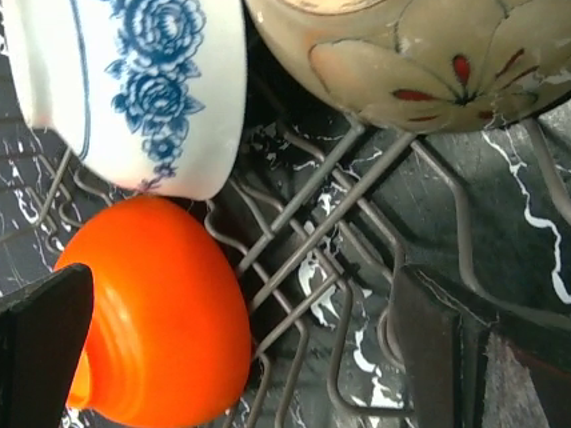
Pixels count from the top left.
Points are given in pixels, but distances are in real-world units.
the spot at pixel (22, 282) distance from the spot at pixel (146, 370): 22.5 cm
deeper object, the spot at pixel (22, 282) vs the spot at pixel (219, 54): the spot at pixel (22, 282)
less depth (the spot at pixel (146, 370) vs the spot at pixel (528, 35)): the spot at pixel (528, 35)
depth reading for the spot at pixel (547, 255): 15.8 cm
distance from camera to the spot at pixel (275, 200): 21.4 cm
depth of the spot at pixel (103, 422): 33.8 cm
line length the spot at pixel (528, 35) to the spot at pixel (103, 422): 33.3 cm
